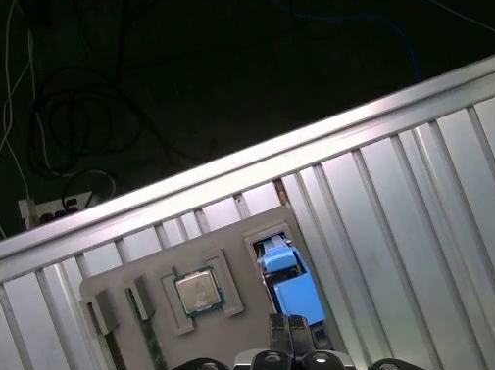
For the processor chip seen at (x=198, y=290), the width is 0.034 m.
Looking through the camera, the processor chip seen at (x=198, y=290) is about 0.338 m away.
